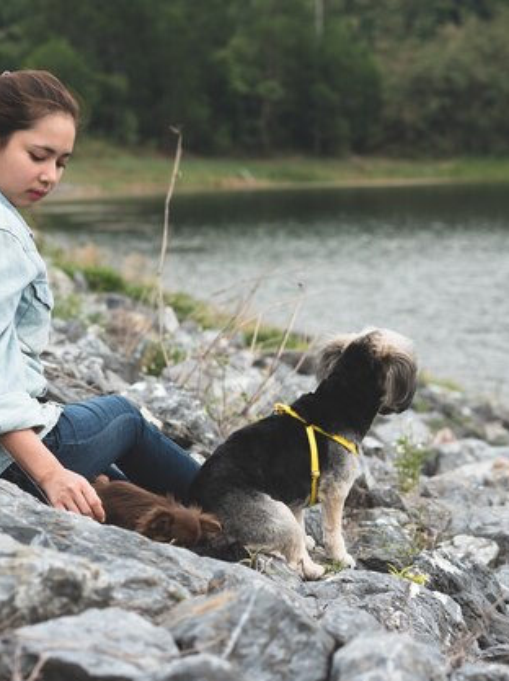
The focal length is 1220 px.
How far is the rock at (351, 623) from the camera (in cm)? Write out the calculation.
Edges: (321, 625), (383, 625)
Actual size ≈ 18.9 cm
Size in pixels = 383 − 321 = 62 px
Depth = focal length × actual size / size in pixels = 1220 × 18.9 / 62 = 371.9 cm
